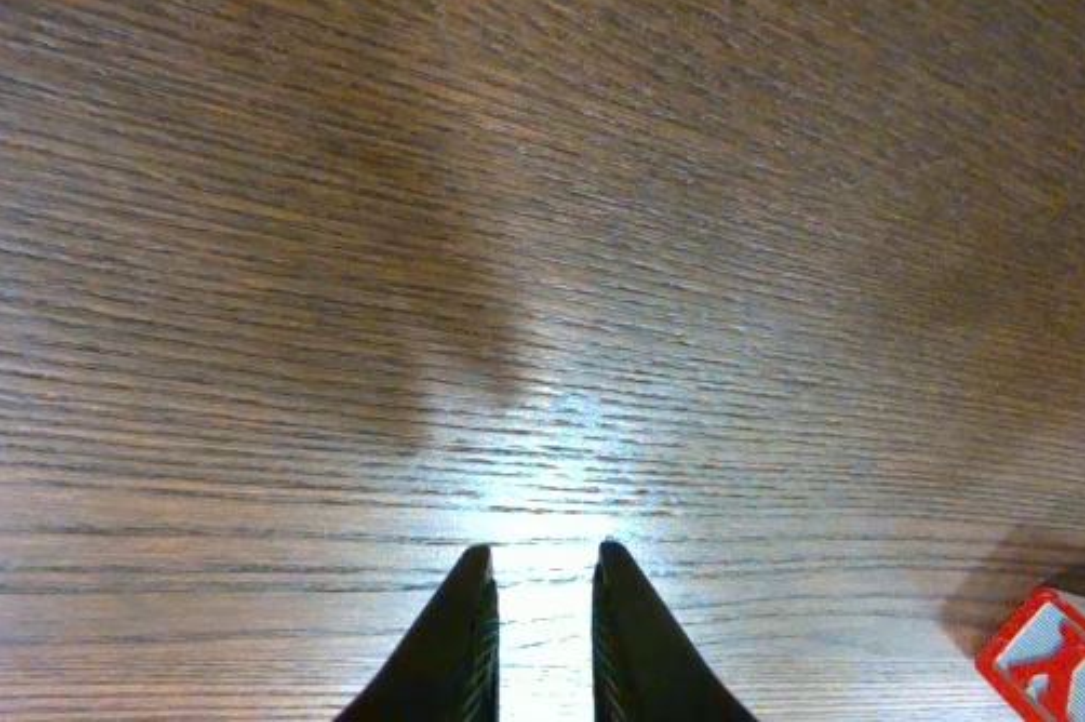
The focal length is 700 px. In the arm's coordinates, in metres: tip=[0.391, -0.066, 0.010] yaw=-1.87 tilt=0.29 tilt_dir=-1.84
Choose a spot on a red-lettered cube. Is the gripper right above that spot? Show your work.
Red-lettered cube: at (1075, 666)
Where the gripper would land: (508, 489)
Offset right in the picture ≈ 0.137 m
Offset up in the picture ≈ -0.074 m
Picture right, in the arm's axes = (cos(yaw), sin(yaw)) = (cos(-1.87), sin(-1.87)) = (-0.295, -0.956)
Picture up, in the arm's axes = (-sin(yaw), cos(yaw)) = (0.956, -0.295)
Move = offset right × picture right + offset up × picture up = 0.137 × (-0.295, -0.956) + (-0.074) × (0.956, -0.295) = (-0.111, -0.109) m
New position = tip + move = (0.391, -0.066) + (-0.111, -0.109) = (0.280, -0.175) m
Distance to move = √((-0.111)² + (-0.109)²) = 0.156 m
Lined up (within 0.02 m)? 0.156 ≥ 0.02, so no
